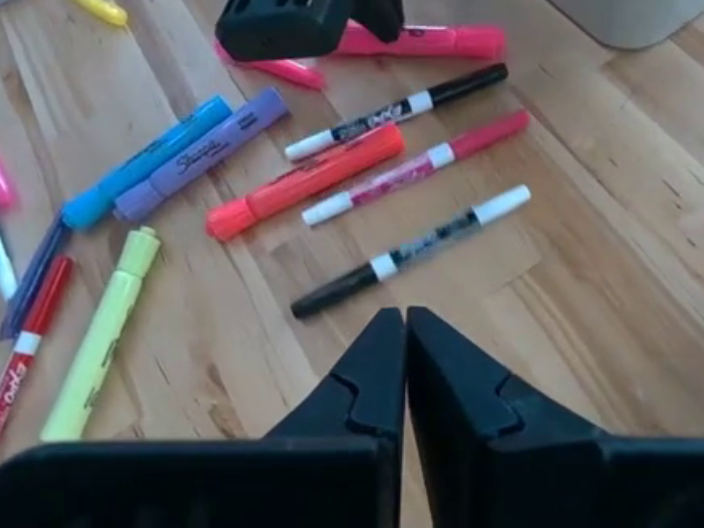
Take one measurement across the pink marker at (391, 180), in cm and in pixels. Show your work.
Physical size ~ 13.8 cm
Endpoints: (305, 221), (528, 115)
Size in pixels = sqrt((528 - 305)**2 + (221 - 115)**2) = 247 px
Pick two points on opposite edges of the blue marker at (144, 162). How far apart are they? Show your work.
Physical size ~ 11.9 cm
Endpoints: (66, 225), (223, 100)
Size in pixels = sqrt((223 - 66)**2 + (225 - 100)**2) = 201 px
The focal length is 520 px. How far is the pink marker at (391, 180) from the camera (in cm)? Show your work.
Depth = focal length * physical size / size in pixels = 520 * 13.8 / 247 = 29.1 cm
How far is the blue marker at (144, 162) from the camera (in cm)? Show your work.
Depth = focal length * physical size / size in pixels = 520 * 11.9 / 201 = 30.8 cm
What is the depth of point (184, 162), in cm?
30.9
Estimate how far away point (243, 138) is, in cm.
31.4
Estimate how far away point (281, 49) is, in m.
0.216
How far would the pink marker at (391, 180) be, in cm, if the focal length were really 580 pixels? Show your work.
Depth = focal length * physical size / size in pixels = 580 * 13.8 / 247 = 32.4 cm
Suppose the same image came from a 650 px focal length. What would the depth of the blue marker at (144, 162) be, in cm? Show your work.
Depth = focal length * physical size / size in pixels = 650 * 11.9 / 201 = 38.5 cm
